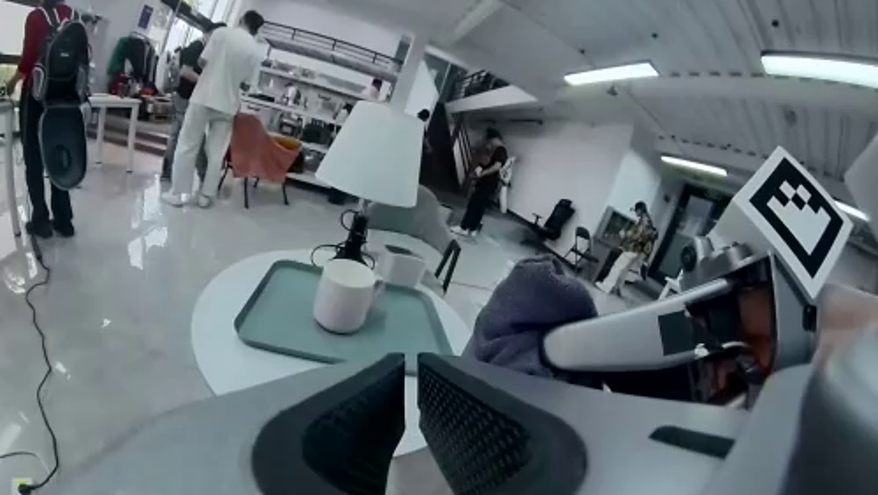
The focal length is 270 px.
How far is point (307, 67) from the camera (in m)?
3.15
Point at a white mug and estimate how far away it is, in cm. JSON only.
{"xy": [351, 288], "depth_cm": 37.4}
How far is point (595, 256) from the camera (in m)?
3.97
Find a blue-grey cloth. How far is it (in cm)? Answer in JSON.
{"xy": [539, 298], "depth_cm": 13.2}
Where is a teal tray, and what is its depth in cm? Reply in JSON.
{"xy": [277, 316], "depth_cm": 38.2}
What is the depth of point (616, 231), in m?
4.00
